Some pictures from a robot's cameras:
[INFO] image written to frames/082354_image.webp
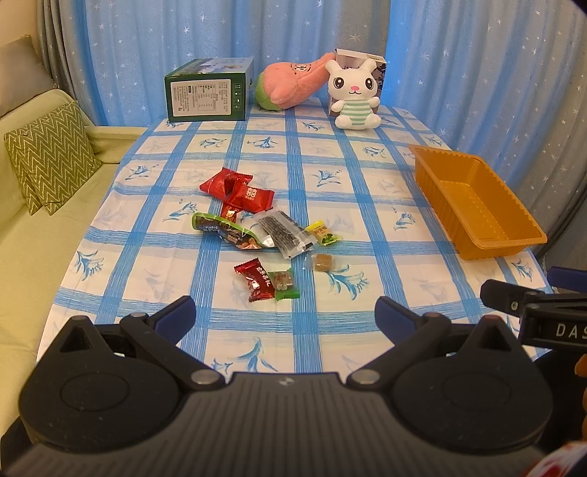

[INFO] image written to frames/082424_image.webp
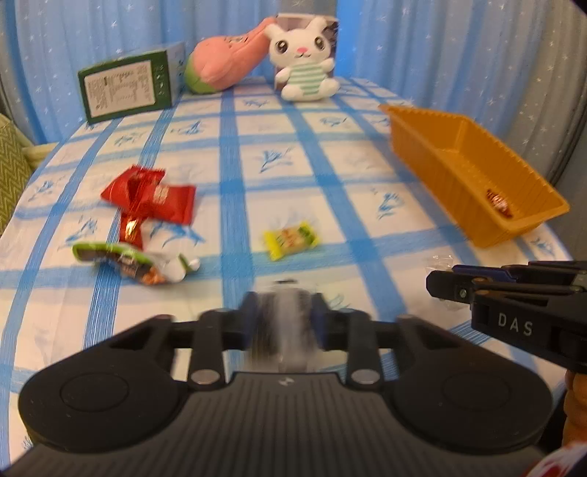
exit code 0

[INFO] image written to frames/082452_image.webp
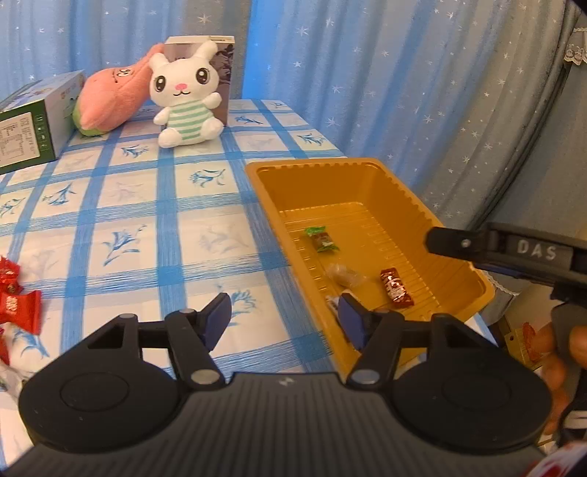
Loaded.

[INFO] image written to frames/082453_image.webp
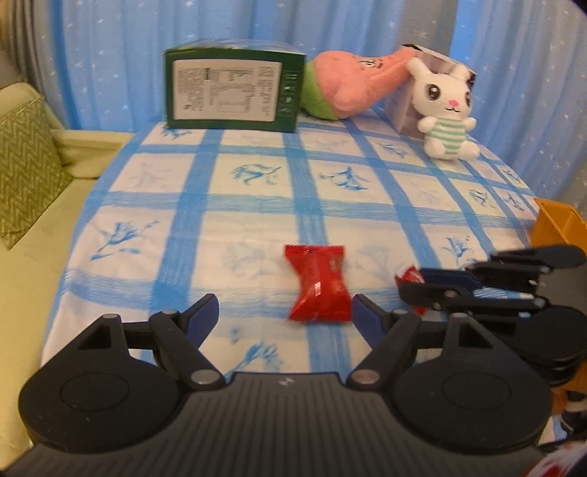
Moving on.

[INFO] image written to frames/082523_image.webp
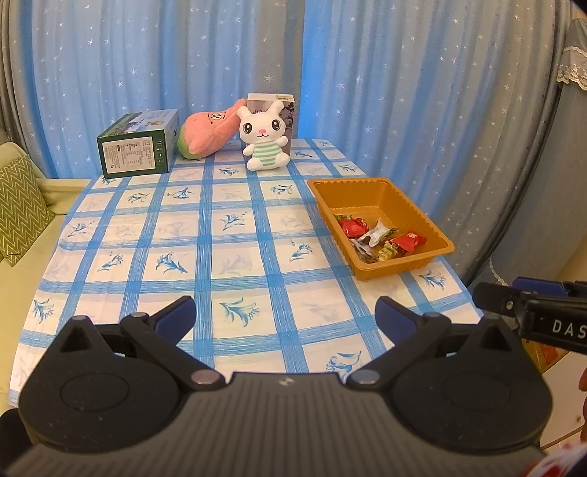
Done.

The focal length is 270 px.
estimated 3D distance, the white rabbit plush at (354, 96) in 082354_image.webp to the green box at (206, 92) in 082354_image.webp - 35 cm
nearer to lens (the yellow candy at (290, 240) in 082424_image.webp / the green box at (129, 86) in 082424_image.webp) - the yellow candy
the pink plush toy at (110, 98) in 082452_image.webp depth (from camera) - 39 cm
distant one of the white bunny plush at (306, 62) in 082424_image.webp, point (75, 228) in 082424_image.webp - the white bunny plush at (306, 62) in 082424_image.webp
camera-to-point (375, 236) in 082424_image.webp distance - 26 cm
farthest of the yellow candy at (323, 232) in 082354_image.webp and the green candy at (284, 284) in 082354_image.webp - the yellow candy
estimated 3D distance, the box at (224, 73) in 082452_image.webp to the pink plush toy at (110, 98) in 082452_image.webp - 22 cm
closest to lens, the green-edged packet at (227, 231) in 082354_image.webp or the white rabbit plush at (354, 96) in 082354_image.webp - the green-edged packet
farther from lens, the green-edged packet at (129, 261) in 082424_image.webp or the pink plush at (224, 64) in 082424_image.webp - the pink plush
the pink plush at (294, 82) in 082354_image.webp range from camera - 63 cm
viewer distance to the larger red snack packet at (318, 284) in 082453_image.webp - 18 cm
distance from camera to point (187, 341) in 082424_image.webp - 9 cm
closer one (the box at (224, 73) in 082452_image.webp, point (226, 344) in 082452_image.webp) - point (226, 344) in 082452_image.webp
